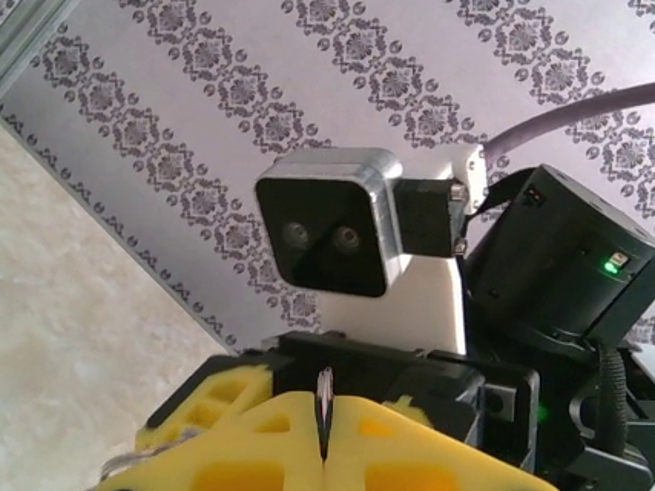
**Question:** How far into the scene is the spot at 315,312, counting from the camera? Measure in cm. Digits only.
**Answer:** 76.5

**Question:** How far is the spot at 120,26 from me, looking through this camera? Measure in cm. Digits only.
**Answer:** 69.7

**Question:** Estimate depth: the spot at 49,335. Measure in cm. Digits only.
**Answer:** 49.8

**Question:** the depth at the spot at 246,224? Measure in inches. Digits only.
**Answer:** 29.4

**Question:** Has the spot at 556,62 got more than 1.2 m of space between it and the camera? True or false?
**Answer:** False.

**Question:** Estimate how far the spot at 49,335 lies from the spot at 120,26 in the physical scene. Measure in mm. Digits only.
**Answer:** 389

